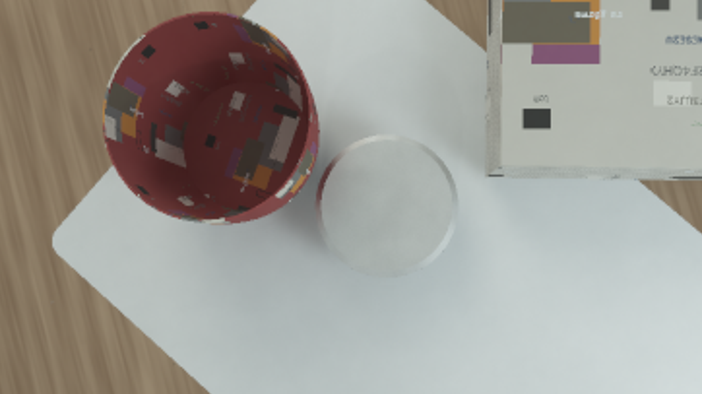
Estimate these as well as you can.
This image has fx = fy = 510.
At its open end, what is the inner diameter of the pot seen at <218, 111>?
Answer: Roughly 4 in.
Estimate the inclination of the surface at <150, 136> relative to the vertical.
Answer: Roughly 9 degrees.
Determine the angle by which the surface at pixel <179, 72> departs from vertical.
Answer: Roughly 9 degrees.
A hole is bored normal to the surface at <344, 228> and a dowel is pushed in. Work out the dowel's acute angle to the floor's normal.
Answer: Roughly 0 degrees.
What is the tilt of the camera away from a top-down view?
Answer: Roughly 7 degrees.
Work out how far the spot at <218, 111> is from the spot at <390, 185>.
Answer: Roughly 5 in.
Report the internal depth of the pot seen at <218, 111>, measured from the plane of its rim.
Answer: Roughly 3 in.
